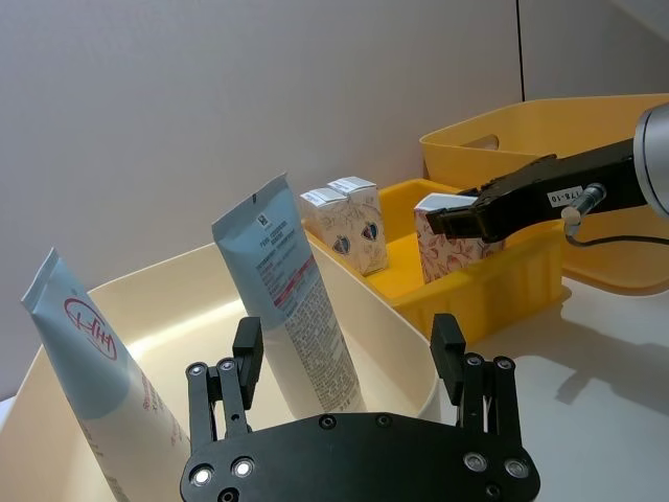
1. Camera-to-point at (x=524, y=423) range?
It's about 25.9 centimeters away.
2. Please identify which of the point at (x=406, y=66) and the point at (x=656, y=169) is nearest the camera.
The point at (x=656, y=169) is nearer.
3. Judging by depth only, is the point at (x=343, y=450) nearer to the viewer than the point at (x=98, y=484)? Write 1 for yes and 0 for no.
1
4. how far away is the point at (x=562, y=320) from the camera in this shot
Maybe 33.1 centimeters.
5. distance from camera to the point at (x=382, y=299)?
Roughly 28.8 centimeters from the viewpoint.
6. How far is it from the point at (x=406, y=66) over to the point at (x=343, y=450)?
48.0 centimeters
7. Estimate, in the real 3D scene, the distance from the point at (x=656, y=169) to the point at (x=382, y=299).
Close to 16.9 centimeters.
